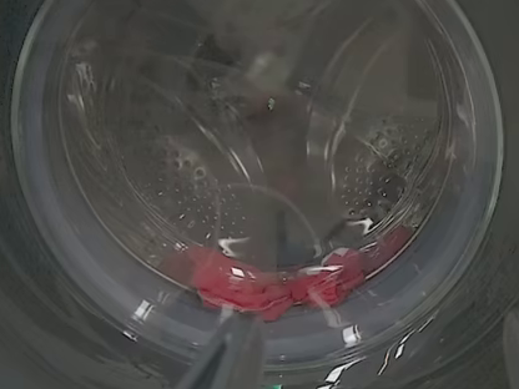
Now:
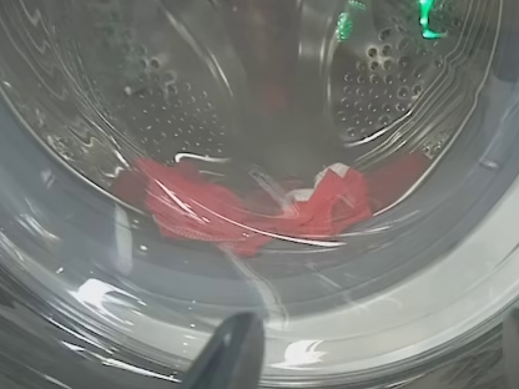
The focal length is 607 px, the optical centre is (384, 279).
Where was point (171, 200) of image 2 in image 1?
[210, 277]
